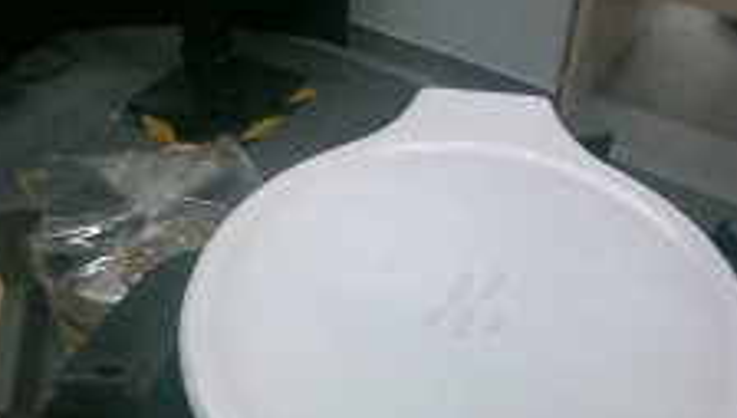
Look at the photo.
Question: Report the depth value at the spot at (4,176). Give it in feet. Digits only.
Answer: 5.0

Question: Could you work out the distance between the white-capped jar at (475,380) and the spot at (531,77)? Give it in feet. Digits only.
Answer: 5.6

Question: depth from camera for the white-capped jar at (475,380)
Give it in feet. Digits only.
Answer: 0.2

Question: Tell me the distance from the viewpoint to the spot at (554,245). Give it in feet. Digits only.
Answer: 0.3

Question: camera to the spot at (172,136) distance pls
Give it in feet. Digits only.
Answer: 5.3

